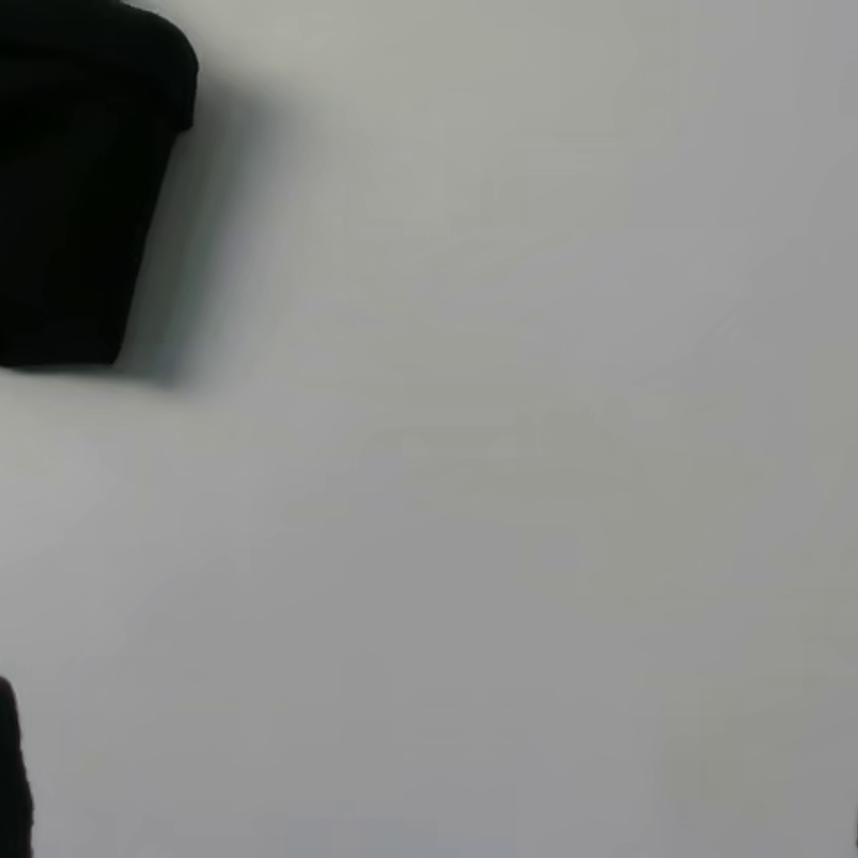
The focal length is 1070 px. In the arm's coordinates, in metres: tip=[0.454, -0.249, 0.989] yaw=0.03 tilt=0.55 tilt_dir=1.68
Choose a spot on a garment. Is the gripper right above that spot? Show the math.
Garment: pixel (2, 177)
Spot straight below the gripper: (451, 640)
Offset right in the image ≈ -0.160 m
Offset up in the image ≈ 0.169 m
Image right, in the arm's axes = (cos(yaw), sin(yaw)) = (cos(0.03), sin(0.03)) = (1.000, 0.030)
Image up, in the arm's axes = (-sin(yaw), cos(yaw)) = (-0.030, 1.000)
Move = offset right × image right + offset up × image up = -0.160 × (1.000, 0.030) + 0.169 × (-0.030, 1.000) = (-0.165, 0.164) m
New position = tip + move = (0.454, -0.249) + (-0.165, 0.164) = (0.289, -0.085) m
Distance to move = √((-0.165)² + 0.164²) = 0.233 m
Lined up (within 0.02 m)? 0.233 ≥ 0.02, so no
